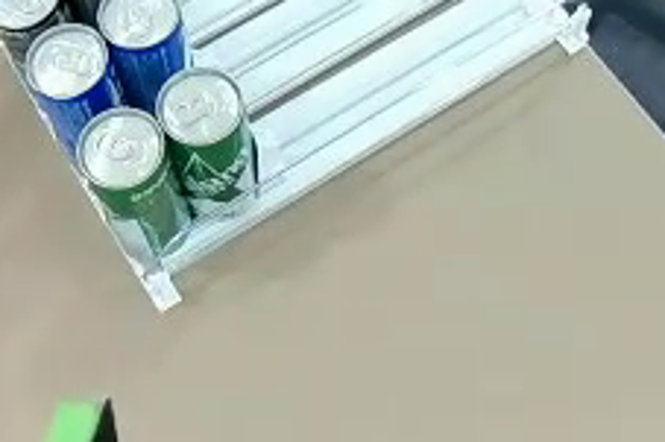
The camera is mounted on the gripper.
Should the operator aim the camera further left or right to frame the blue can at (142, 27) in the middle?
Answer:
left
Say the blue can at (142, 27) is blown leftward. Does it drift toward the edge or the middle of the image?
Answer:
the edge
